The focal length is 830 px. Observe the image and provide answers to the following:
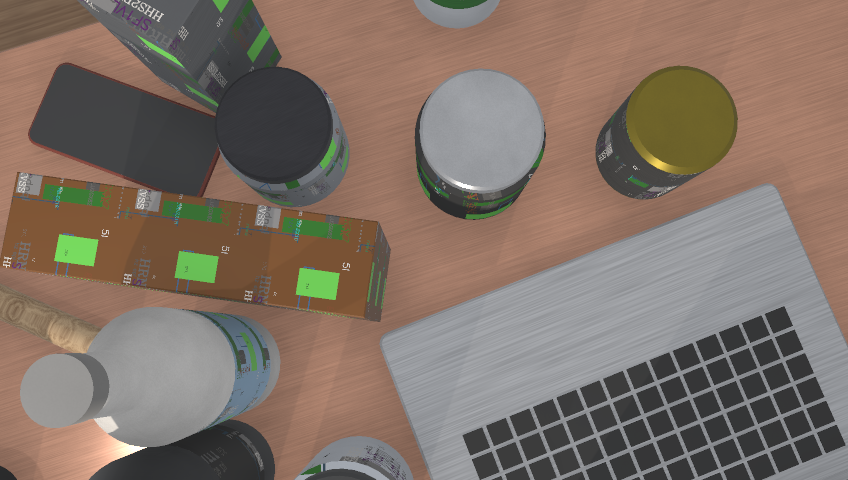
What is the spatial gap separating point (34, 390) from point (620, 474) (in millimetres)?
426

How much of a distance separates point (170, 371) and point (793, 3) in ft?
1.829

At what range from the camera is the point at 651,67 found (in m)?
0.661

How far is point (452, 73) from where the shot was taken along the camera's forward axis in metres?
0.661

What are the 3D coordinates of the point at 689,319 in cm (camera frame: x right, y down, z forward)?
(20.1, 6.0, 62.6)

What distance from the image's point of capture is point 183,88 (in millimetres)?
622

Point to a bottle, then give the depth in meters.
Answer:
(156, 376), 0.406 meters

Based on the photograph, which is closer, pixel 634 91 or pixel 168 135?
pixel 634 91

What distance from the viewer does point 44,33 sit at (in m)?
1.489

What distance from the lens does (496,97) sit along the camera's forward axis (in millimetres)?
536

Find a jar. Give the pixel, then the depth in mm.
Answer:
(478,143), 533 mm

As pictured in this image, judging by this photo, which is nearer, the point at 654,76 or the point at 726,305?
the point at 654,76

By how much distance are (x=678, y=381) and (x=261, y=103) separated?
366 mm

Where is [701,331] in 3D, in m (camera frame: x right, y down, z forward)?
(0.210, 0.069, 0.625)

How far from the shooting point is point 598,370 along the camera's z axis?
62.2 cm

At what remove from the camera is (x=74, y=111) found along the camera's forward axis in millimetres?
651

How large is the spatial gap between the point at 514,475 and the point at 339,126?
0.286 metres

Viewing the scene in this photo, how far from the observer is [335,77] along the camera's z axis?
2.170 ft
